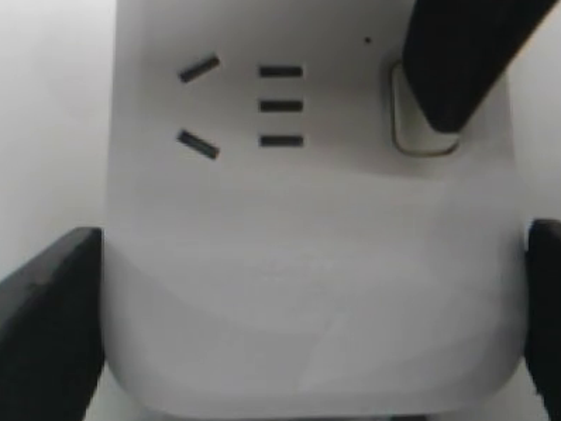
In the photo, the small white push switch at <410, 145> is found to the right of the gripper.
